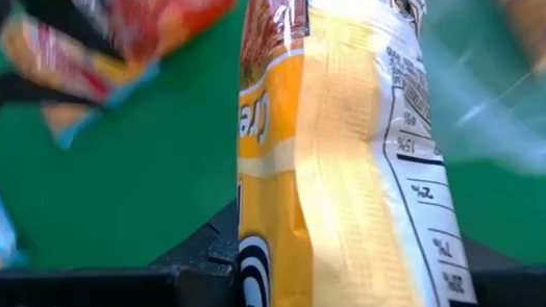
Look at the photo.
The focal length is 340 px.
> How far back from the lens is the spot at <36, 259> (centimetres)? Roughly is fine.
34 cm.
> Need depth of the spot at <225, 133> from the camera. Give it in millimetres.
337 mm.
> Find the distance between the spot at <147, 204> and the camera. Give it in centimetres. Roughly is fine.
34 cm.
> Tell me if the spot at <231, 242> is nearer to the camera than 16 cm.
Yes.
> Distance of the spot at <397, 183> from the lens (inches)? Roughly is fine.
2 in.
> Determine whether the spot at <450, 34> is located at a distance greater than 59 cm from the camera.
No.
